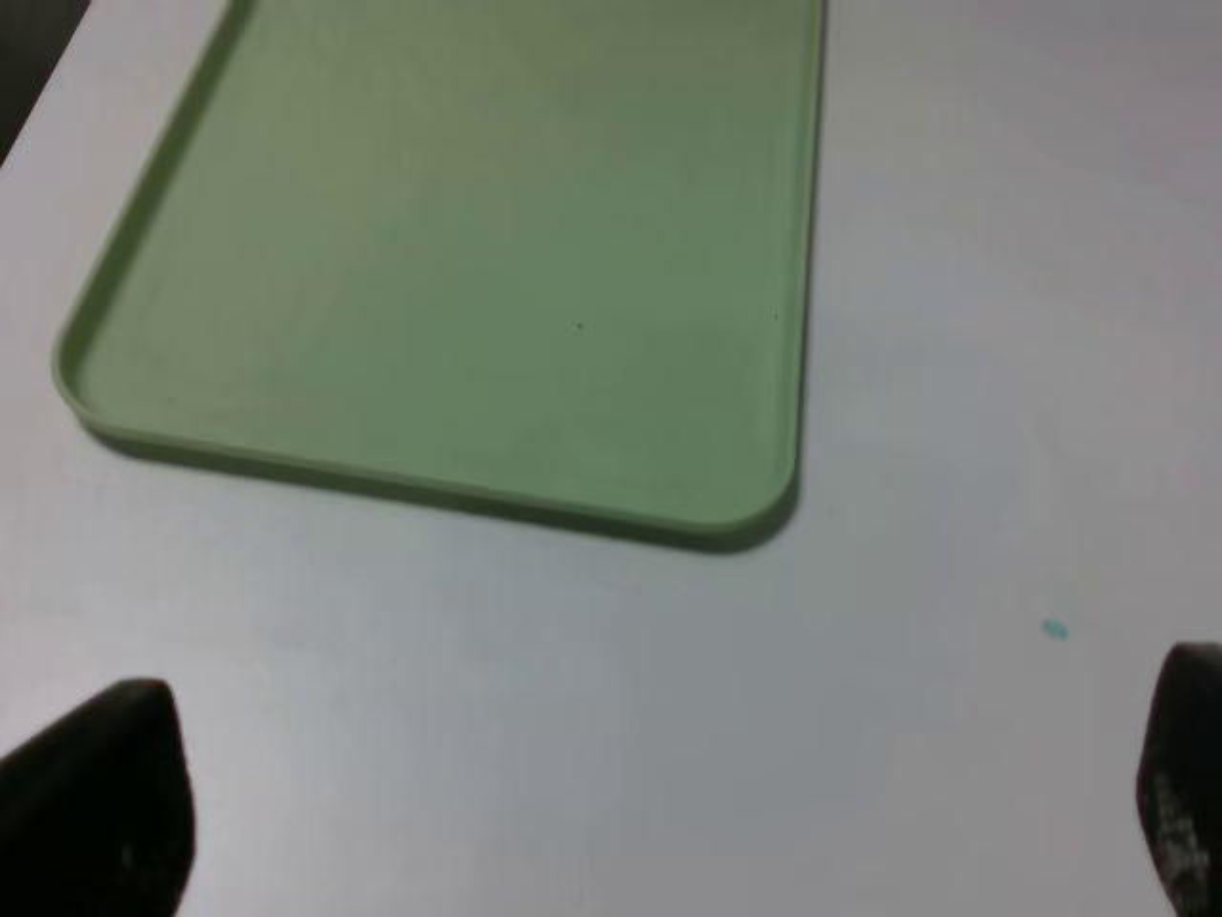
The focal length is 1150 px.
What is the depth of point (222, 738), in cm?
35.2
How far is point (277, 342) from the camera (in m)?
0.431
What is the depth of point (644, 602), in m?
0.390
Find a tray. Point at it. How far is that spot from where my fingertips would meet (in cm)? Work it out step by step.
Where the fingertips would meet: pixel (652, 748), depth: about 12.4 cm
Tray: pixel (443, 249), depth: about 46.3 cm
Ahead = object depth - fingertip depth = 46.3 - 12.4 = 33.9 cm
Right of the fingertips: about -7.4 cm
Down from the fingertips: about -11.7 cm
Total distance = sqrt(ahead^2 + right^2 + down^2) = sqrt(33.9^2 + (-7.4)^2 + (-11.7)^2) = 36.6 cm
